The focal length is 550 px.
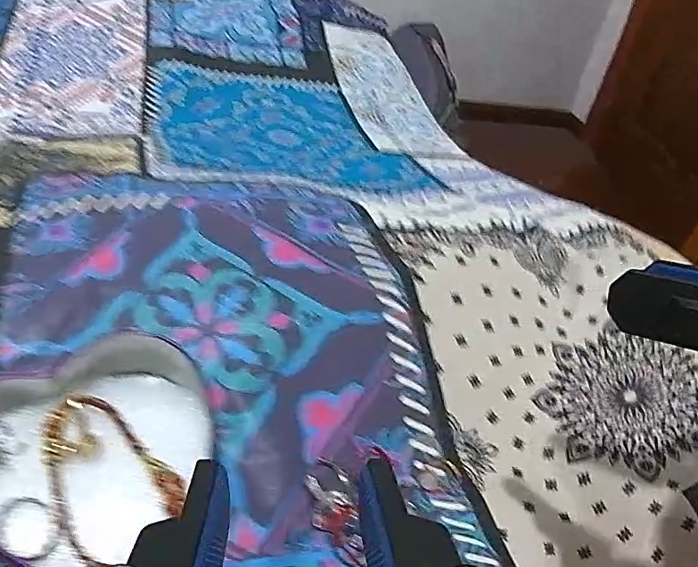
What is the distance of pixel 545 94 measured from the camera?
6.678ft

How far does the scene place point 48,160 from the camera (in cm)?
34.0

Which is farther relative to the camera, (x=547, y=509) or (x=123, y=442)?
(x=547, y=509)

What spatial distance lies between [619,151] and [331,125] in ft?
5.91

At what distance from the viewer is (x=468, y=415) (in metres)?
0.26

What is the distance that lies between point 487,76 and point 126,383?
6.389ft

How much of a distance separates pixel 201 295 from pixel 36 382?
87mm

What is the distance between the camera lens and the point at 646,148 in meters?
1.83

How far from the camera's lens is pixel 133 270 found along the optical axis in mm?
241

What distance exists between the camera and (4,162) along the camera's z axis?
32.8 centimetres

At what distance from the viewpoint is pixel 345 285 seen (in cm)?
27.0

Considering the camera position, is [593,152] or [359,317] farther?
[593,152]

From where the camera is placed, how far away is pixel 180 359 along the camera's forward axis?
0.621ft

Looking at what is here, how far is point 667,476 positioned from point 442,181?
0.35m

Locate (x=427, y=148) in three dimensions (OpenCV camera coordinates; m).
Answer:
(0.088, -0.150, 0.593)

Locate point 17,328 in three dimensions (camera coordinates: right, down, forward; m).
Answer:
(-0.142, 0.017, 0.204)

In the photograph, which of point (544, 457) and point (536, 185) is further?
point (536, 185)
